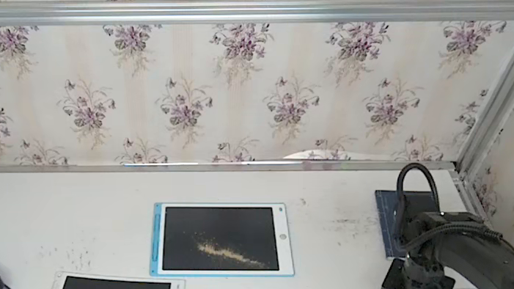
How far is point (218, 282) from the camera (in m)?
1.04
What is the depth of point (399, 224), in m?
0.84
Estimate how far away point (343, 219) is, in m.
1.14
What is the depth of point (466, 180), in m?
1.28
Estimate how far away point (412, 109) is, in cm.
118.8
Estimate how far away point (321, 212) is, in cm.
115.6
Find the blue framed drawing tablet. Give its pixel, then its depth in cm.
(225, 239), 110.6 cm
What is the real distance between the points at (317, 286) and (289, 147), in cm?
37.4
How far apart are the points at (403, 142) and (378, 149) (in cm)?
5.7
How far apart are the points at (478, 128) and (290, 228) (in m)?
0.49
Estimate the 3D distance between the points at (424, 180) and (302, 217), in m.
0.30
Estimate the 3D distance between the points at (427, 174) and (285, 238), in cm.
30.8
